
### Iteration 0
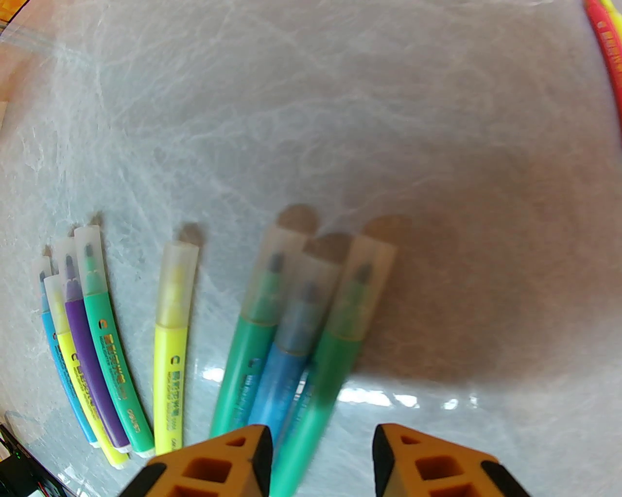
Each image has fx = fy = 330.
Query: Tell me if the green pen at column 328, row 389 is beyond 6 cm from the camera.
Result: yes

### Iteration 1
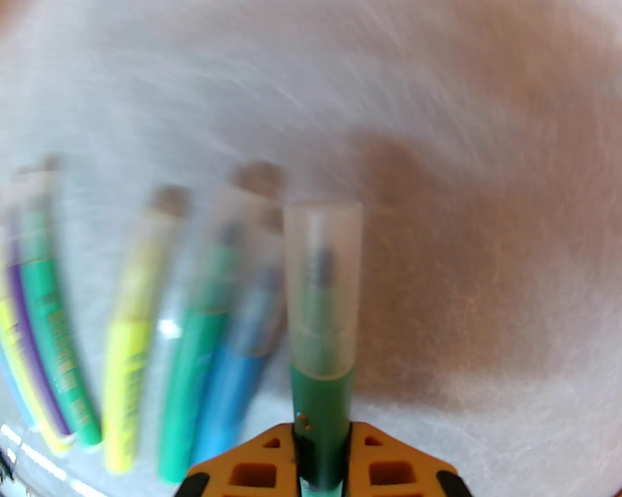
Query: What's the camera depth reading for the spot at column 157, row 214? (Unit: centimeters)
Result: about 9.5 cm

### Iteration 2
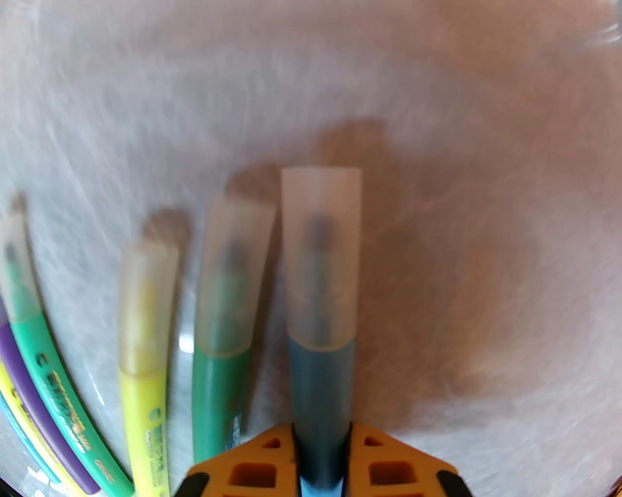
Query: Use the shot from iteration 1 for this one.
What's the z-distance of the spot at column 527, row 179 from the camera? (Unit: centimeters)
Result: about 8.8 cm

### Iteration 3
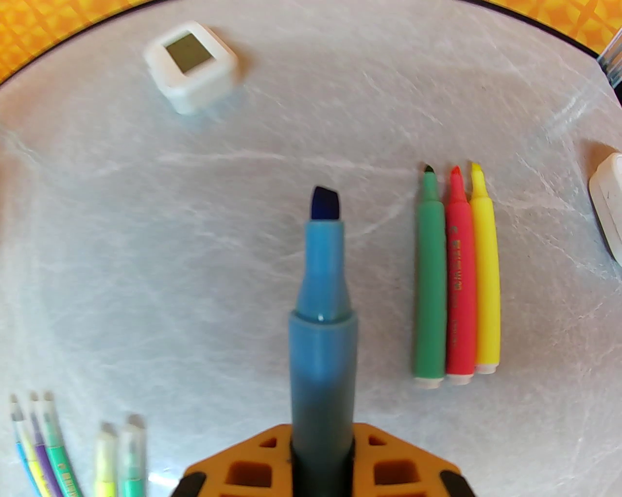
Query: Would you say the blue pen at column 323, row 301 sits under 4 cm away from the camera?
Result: no

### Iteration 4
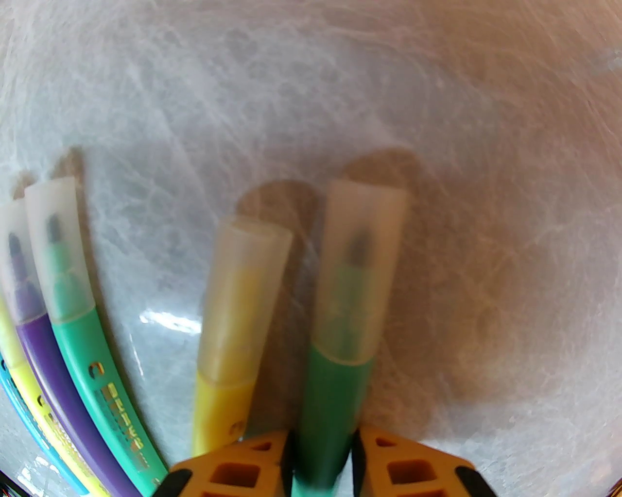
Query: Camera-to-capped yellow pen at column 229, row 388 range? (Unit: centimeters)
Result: about 7.2 cm

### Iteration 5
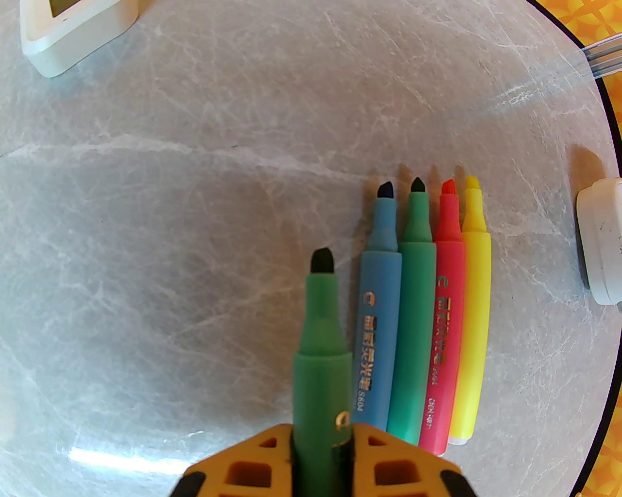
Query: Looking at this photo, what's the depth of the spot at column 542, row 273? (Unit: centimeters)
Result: about 15.4 cm
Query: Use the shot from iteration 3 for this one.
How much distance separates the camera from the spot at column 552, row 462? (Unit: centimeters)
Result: about 14.2 cm
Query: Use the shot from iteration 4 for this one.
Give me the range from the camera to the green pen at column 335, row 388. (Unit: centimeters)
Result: about 7.4 cm
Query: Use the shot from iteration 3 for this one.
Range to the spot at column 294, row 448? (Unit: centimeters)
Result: about 7.0 cm
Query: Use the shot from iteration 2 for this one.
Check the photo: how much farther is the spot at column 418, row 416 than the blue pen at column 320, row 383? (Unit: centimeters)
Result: about 2.7 cm
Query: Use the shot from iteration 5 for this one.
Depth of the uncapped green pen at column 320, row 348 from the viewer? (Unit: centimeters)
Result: about 7.2 cm
